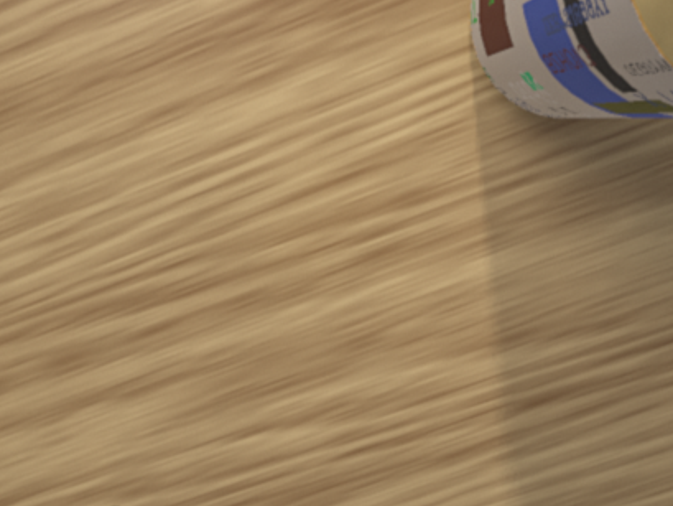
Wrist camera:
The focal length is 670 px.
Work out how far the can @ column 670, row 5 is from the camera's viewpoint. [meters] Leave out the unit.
0.109
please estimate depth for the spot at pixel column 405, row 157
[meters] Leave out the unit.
0.233
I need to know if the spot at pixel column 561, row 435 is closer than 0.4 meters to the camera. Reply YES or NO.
YES
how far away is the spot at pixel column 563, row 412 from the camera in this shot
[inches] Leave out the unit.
9.9
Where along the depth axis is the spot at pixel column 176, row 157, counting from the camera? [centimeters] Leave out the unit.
23.2
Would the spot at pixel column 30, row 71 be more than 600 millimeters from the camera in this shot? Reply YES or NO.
NO
